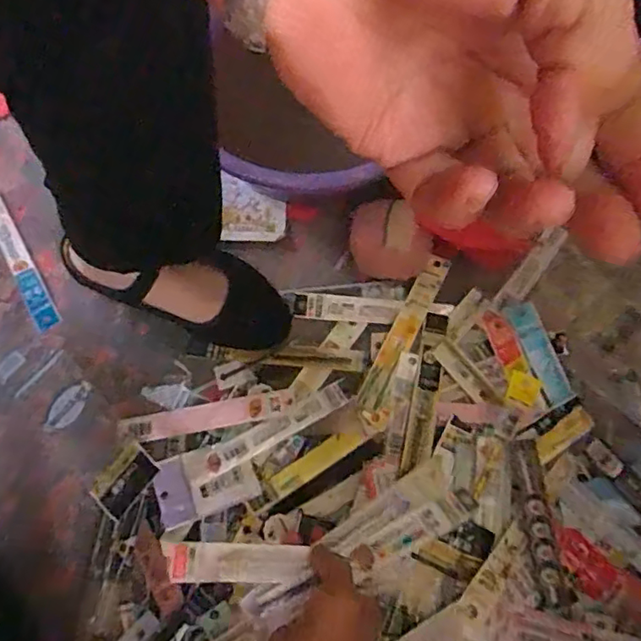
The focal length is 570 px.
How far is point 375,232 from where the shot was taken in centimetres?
55.9

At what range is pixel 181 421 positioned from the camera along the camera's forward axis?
55.6 centimetres

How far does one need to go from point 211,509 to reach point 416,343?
24.7 cm

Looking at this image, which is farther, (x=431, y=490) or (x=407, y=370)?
(x=407, y=370)

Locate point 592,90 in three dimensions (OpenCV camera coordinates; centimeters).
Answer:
(5.5, -4.7, 11.6)

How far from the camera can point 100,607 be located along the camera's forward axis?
49.9cm

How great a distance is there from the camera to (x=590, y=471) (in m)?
0.527

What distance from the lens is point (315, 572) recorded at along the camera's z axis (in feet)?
1.287

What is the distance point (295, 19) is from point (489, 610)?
0.489 meters

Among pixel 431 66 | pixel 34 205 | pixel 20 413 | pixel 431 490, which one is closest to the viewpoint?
pixel 431 66

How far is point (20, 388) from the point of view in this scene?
0.572 metres

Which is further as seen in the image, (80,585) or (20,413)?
(20,413)

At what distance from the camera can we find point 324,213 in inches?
23.69

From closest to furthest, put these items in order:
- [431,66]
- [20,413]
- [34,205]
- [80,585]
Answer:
[431,66]
[80,585]
[20,413]
[34,205]

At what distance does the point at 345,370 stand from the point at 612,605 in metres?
0.307

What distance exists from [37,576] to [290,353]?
0.305 meters

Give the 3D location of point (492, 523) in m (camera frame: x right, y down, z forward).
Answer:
(0.152, 0.178, 0.504)

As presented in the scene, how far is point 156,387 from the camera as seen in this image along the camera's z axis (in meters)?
0.558

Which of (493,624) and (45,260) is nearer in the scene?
(493,624)

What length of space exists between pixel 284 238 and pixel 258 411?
18.6 centimetres

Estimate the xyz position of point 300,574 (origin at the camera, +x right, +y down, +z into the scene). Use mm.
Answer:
(-14, 177, 399)

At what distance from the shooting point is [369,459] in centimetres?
53.7

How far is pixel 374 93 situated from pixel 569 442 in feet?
1.521
